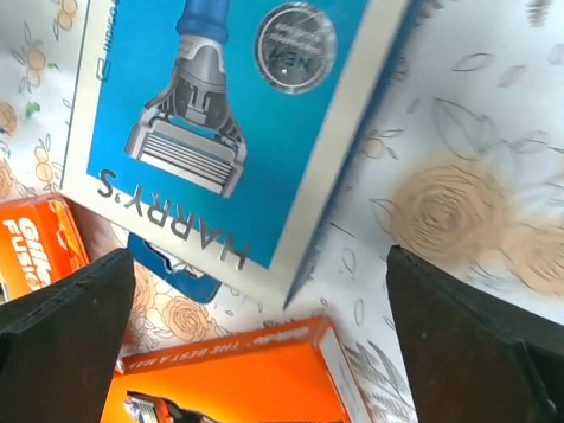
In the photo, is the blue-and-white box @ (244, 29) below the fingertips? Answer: No.
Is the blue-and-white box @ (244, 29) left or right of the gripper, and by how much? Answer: 0.6 centimetres left.
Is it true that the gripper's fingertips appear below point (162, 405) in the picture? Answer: No.
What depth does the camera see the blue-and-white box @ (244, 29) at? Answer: Roughly 15.6 centimetres.
